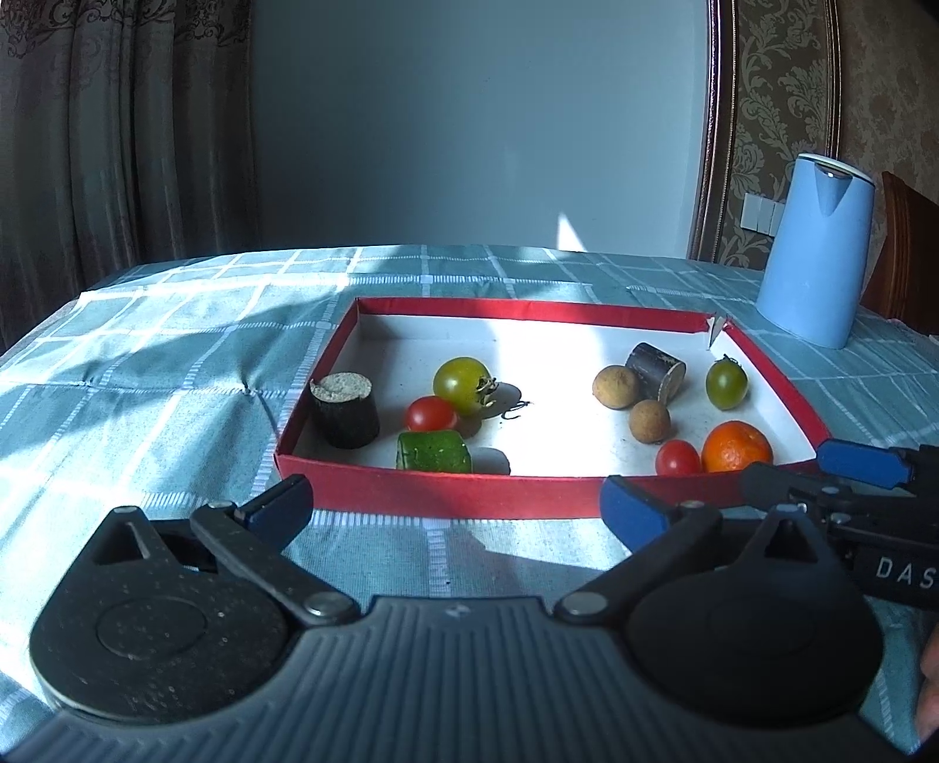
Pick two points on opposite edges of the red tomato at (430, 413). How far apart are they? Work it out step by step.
Actual span: about 2.7 cm
Opposite edges: (405, 413), (456, 413)
Apparent span = 456 - 405 = 51 px
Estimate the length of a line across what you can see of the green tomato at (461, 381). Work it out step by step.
Actual span: about 3.6 cm
Opposite edges: (442, 365), (490, 405)
Apparent span = sqrt((490 - 442)^2 + (405 - 365)^2) = 62 px
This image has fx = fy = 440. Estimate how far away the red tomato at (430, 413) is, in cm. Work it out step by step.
Depth = focal length * actual span / apparent span = 440 * 2.7 / 51 = 23.3 cm
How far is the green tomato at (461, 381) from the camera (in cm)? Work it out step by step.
Depth = focal length * actual span / apparent span = 440 * 3.6 / 62 = 25.5 cm
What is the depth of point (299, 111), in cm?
100.1
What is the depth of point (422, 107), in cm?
96.3
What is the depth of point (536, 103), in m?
0.91
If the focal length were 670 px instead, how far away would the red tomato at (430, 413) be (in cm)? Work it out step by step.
Depth = focal length * actual span / apparent span = 670 * 2.7 / 51 = 35.5 cm
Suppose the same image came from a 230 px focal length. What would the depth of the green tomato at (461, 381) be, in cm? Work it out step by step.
Depth = focal length * actual span / apparent span = 230 * 3.6 / 62 = 13.4 cm
